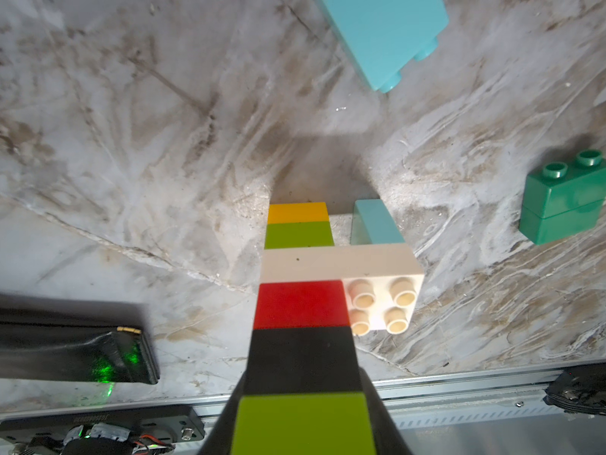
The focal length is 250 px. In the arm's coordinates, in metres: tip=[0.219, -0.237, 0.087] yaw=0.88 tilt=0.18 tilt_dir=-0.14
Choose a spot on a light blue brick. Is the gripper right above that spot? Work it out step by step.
Light blue brick: pixel (374, 228)
Where the gripper would land: (293, 242)
Gap right in the picture ≈ 0.039 m
Gap up in the picture ≈ 0.025 m
Picture right, in the arm's axes = (cos(yaw), sin(yaw)) = (cos(0.88), sin(0.88)) = (0.637, 0.771)
Picture up, in the arm's axes = (-sin(yaw), cos(yaw)) = (-0.771, 0.637)
Move = gap right × picture right + gap up × picture up = 0.039 × (0.637, 0.771) + 0.025 × (-0.771, 0.637) = (0.006, 0.046) m
Target = tip + move = (0.219, -0.237) + (0.006, 0.046) = (0.225, -0.191) m
Distance to move = √(0.006² + 0.046²) = 0.046 m
Lined up (within 0.02 m)? 0.046 ≥ 0.02, so no
